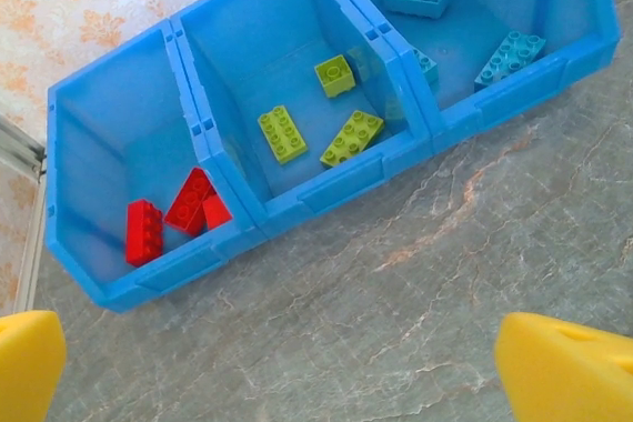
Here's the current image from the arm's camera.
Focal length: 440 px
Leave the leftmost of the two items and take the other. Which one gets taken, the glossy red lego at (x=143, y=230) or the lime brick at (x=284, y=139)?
the lime brick
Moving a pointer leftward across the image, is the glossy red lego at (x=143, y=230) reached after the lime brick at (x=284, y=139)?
yes
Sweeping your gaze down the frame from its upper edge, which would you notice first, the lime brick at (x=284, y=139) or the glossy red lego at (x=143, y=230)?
the lime brick
